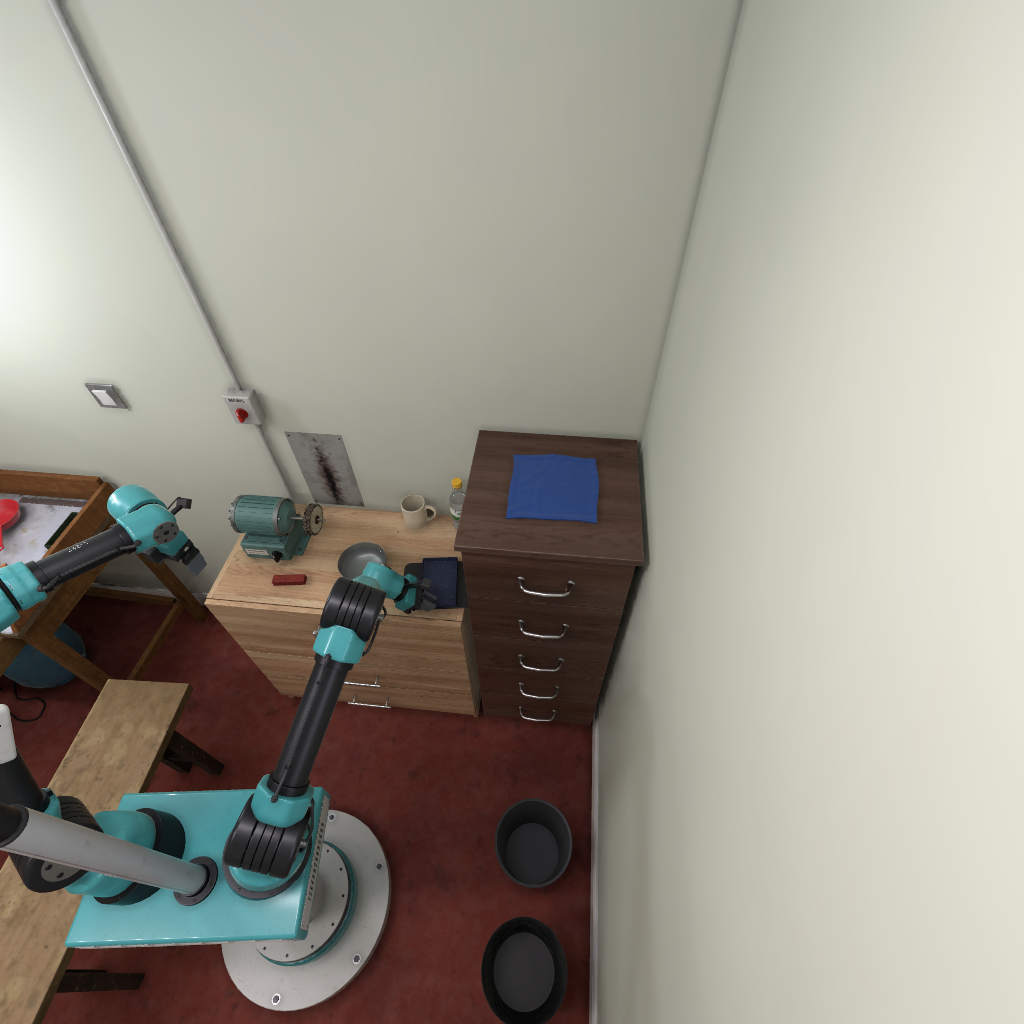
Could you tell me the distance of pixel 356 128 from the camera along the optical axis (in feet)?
3.37

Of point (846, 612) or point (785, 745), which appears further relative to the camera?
point (785, 745)

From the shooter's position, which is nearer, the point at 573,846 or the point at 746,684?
the point at 746,684

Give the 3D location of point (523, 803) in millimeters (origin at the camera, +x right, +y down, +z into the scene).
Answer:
(39, 981, 1830)

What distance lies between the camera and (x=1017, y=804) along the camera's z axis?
26.1cm

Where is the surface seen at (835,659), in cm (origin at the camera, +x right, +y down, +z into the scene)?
(25.7, 11.7, 43.3)

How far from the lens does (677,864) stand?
847 millimetres

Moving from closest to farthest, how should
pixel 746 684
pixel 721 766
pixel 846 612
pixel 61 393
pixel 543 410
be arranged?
pixel 846 612 → pixel 746 684 → pixel 721 766 → pixel 543 410 → pixel 61 393

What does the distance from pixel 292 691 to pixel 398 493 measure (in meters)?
0.98

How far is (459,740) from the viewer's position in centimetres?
216.7

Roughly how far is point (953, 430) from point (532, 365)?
1.13 meters

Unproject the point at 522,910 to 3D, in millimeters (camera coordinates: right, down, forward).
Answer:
(35, 1326, 1810)

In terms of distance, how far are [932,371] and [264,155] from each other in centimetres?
122.3

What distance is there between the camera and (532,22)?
0.89m

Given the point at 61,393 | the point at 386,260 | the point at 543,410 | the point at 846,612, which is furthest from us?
the point at 61,393

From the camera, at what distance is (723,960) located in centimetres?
62.4

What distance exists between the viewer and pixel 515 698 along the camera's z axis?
6.579ft

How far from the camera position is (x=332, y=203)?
113.5 centimetres

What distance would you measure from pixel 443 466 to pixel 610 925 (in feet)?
4.46

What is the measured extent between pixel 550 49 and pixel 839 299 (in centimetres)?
76.7

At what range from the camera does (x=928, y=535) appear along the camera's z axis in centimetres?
33.6

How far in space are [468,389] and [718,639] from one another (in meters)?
0.97

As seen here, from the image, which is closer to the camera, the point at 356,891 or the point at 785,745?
the point at 785,745
